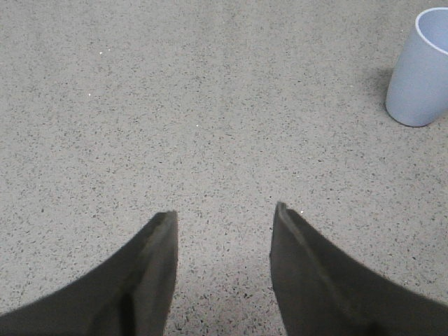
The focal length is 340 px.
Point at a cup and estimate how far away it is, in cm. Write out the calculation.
Pixel: (417, 92)
Edges: (416, 17), (416, 126)
Size in the image = 126 − 17 = 109 px
Physical size ≈ 11.6 cm
Distance = focal length × physical size ÷ size in the image = 340 × 11.6 ÷ 109 = 36.2 cm
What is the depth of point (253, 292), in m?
0.281
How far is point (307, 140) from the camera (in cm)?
37.2
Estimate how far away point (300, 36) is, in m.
0.477
